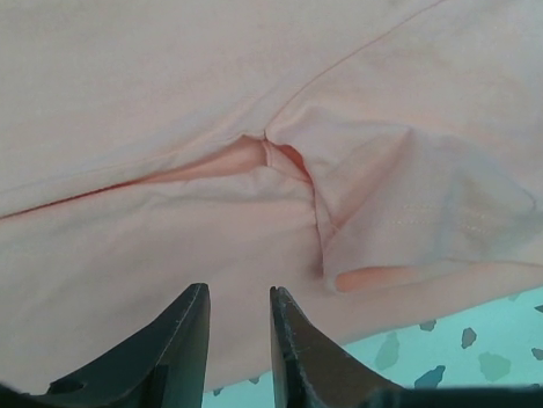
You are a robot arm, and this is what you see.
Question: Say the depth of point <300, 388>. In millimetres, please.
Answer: 69 mm

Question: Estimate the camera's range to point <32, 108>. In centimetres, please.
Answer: 19.3 cm

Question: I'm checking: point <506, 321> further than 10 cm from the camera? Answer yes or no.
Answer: yes

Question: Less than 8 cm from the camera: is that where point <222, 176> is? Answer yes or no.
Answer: no

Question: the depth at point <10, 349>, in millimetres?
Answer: 195 mm

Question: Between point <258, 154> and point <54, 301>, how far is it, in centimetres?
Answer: 11.2 cm

